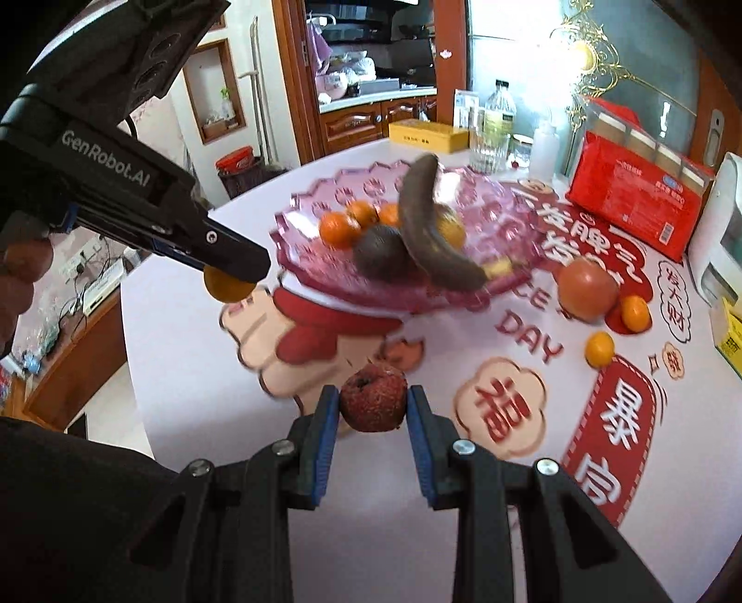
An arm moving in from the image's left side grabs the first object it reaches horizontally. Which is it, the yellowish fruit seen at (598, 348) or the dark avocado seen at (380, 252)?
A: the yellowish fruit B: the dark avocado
B
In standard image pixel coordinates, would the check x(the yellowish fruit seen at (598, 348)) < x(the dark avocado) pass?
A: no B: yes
A
